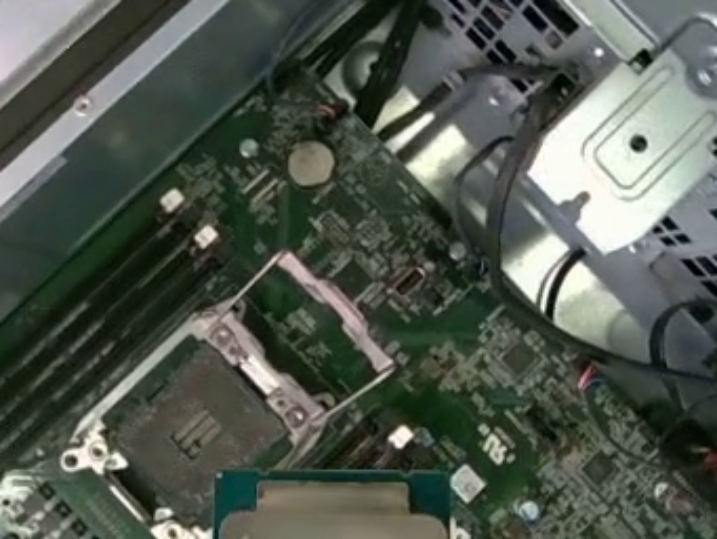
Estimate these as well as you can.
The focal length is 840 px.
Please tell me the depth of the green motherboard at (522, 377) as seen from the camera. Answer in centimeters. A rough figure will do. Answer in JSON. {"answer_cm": 37}
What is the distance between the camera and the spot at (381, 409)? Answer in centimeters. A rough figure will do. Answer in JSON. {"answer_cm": 35}
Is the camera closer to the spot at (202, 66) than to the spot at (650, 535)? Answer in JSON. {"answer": true}
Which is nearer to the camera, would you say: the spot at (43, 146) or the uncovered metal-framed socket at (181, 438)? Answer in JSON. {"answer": "spot at (43, 146)"}
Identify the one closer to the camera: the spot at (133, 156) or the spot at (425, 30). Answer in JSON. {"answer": "spot at (133, 156)"}
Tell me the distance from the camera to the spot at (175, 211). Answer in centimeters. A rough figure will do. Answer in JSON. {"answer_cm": 35}
